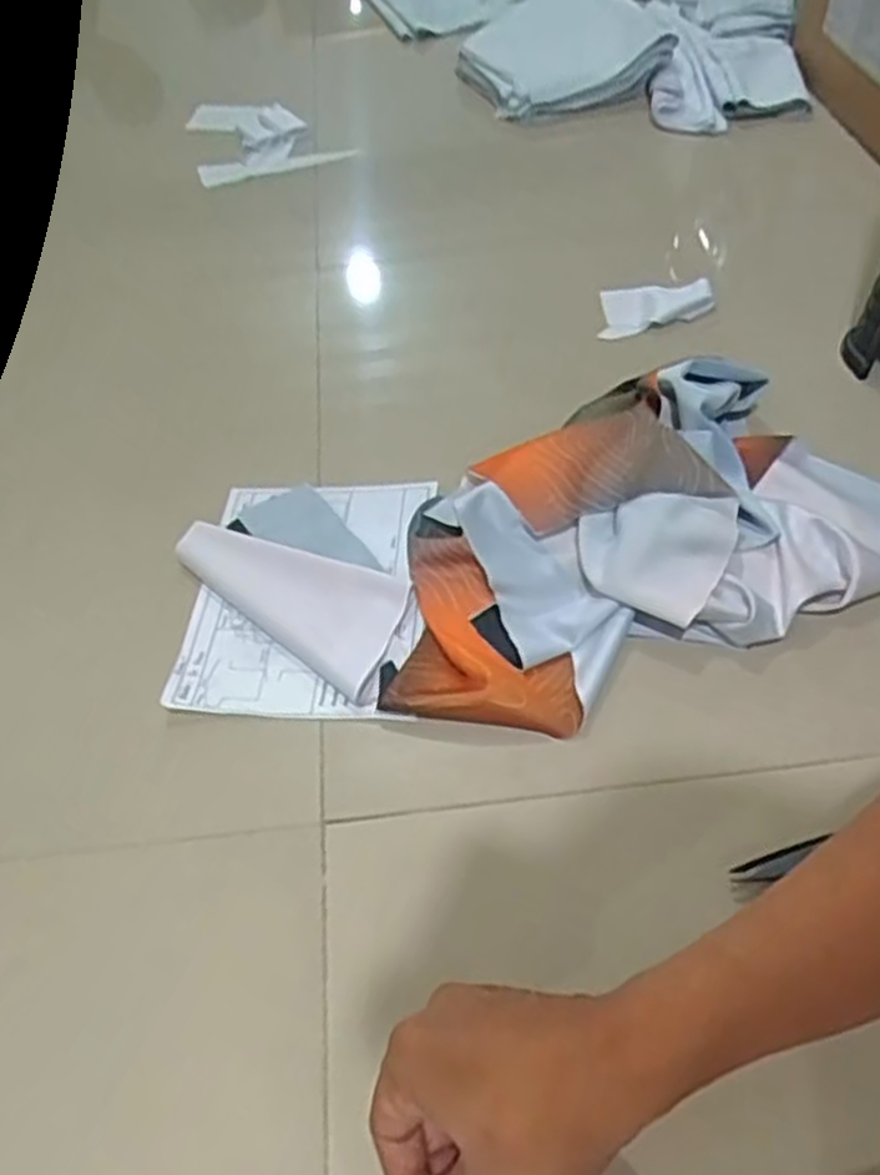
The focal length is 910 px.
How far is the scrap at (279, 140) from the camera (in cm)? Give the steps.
Edge pixels: (201, 183), (355, 151)
True size ≈ 19.3 cm
Apparent size = sqrt((355 - 201)^2 + (183 - 151)^2) = 157 px
Distance from the camera = focal length * true size / apparent size = 910 * 19.3 / 157 = 111.9 cm
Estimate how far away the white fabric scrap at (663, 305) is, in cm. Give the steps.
Edge pixels: (603, 315), (714, 300)
True size ≈ 10.2 cm
Apparent size = sqrt((714 - 603)^2 + (315 - 300)^2) = 112 px
Distance from the camera = focal length * true size / apparent size = 910 * 10.2 / 112 = 82.9 cm
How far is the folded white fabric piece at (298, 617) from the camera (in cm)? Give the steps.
Edge pixels: (194, 522), (379, 667)
True size ≈ 16.4 cm
Apparent size = sqrt((379 - 194)^2 + (667 - 522)^2) = 235 px
Distance from the camera = focal length * true size / apparent size = 910 * 16.4 / 235 = 63.5 cm
